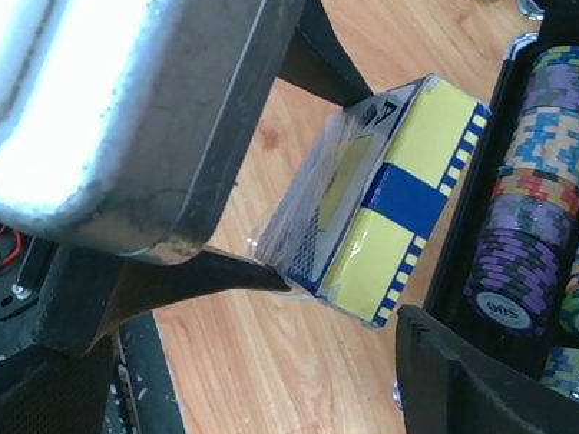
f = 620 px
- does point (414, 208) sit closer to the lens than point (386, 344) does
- yes
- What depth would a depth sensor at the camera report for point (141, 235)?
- 6.0 cm
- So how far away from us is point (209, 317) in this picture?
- 37.5 cm
